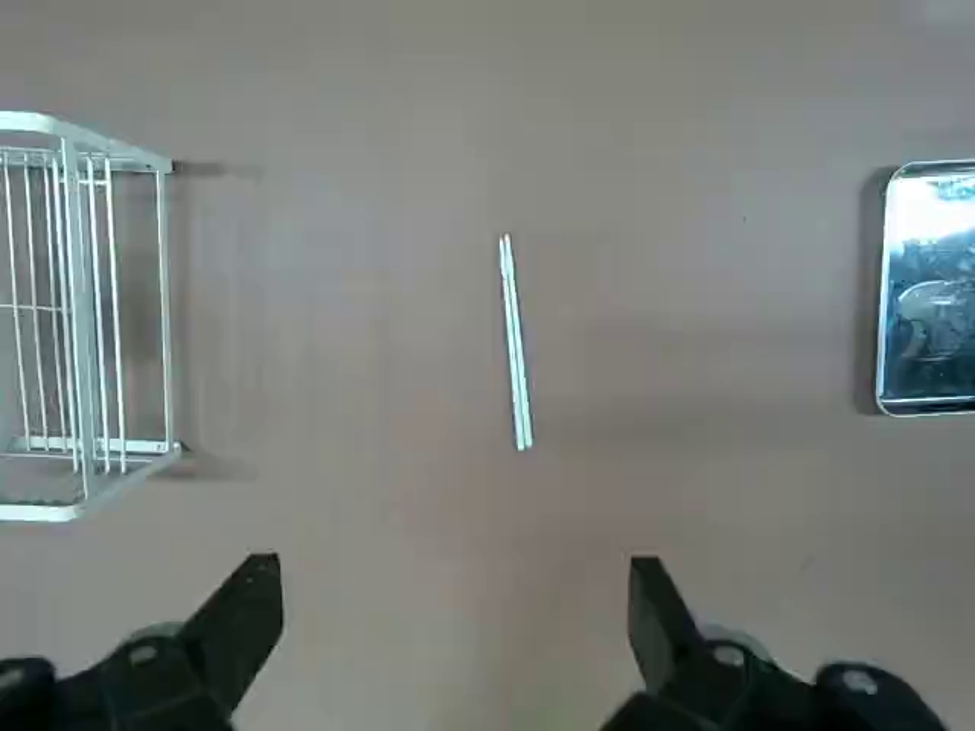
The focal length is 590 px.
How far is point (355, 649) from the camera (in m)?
0.691
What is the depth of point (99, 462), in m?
0.631
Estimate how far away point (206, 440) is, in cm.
65.1
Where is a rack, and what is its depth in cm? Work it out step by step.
Pixel: (86, 328)
Opposite edges: (91, 133), (91, 506)
Size in pixels = 506 - 133 = 373 px
Actual size ≈ 31.2 cm
Distance = focal length × actual size / size in pixels = 590 × 31.2 / 373 = 49.4 cm
